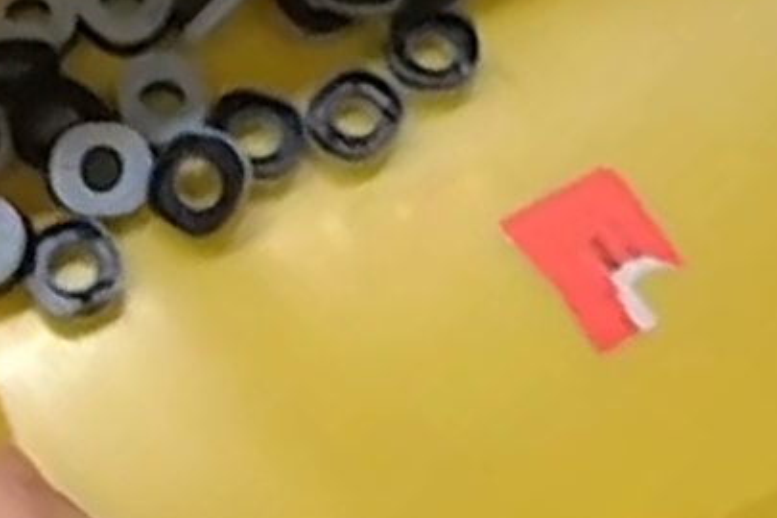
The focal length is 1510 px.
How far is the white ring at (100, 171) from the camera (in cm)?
39.9
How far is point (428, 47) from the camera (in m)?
0.42
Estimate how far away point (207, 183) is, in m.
0.40
